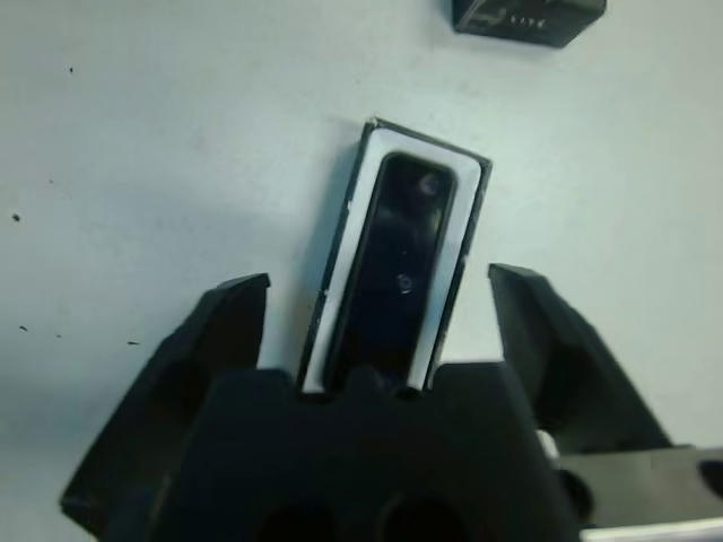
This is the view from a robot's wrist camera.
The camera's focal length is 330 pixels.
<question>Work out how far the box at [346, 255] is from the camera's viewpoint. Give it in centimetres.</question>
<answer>12.3 centimetres</answer>
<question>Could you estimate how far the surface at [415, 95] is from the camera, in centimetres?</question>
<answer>14.7 centimetres</answer>
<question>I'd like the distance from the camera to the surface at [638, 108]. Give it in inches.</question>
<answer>6.8 inches</answer>
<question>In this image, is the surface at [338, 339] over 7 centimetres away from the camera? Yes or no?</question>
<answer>Yes</answer>
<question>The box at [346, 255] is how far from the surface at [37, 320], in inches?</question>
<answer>4.7 inches</answer>
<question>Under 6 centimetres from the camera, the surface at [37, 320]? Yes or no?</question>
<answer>No</answer>
